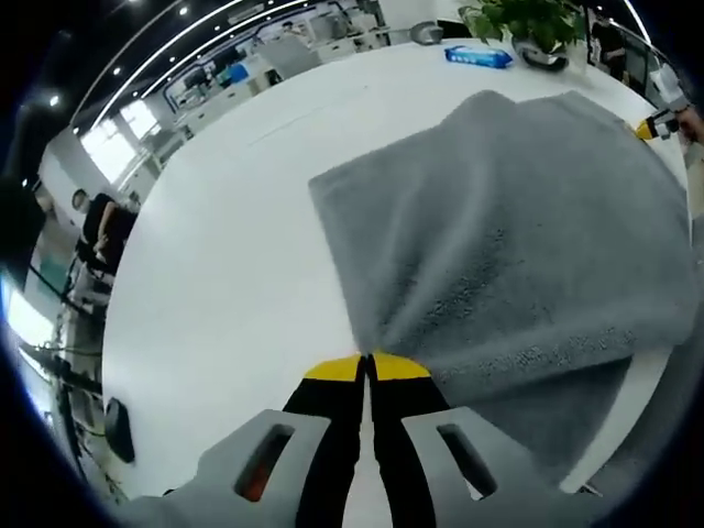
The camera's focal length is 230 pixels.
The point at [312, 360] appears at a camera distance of 131 millimetres.
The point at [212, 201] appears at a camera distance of 277 millimetres.
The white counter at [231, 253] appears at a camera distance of 204 millimetres.
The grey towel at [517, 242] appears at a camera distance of 125 millimetres.
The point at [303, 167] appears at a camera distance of 247 millimetres.
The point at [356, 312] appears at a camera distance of 141 millimetres.
